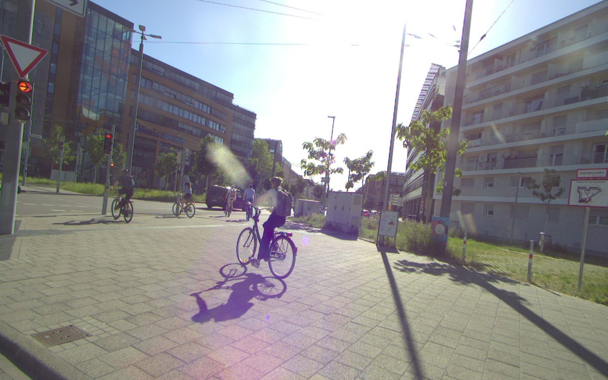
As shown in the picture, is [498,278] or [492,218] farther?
[492,218]

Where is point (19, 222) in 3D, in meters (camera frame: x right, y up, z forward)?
(-7.81, -0.88, 9.78)

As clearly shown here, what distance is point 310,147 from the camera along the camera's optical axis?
24126 mm

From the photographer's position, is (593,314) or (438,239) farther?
(438,239)

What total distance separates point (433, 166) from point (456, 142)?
477 cm

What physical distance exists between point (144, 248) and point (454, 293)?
6.35 m

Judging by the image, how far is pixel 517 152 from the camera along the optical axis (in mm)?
38590

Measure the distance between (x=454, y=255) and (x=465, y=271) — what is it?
2.71 meters

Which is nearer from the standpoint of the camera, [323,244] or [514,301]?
[514,301]

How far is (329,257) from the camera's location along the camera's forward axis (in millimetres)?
8806

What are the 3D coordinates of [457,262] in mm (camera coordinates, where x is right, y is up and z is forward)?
(4474, -2028, 10157)

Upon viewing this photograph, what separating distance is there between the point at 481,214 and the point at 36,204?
42196 mm

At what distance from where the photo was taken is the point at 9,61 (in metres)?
7.49

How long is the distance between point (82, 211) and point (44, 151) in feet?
141

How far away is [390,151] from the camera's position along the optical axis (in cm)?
1290

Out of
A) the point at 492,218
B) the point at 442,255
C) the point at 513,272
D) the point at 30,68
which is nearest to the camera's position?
the point at 30,68

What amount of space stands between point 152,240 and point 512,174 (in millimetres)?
39441

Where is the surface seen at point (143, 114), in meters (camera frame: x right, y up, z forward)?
(-32.91, 14.86, 73.95)

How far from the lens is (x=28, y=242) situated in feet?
23.2

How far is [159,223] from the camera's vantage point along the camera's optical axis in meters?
12.9

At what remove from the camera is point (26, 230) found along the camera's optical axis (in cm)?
854

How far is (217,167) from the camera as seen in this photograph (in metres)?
37.2

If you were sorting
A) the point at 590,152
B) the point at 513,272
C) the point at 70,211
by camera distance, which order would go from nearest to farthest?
the point at 513,272 < the point at 70,211 < the point at 590,152
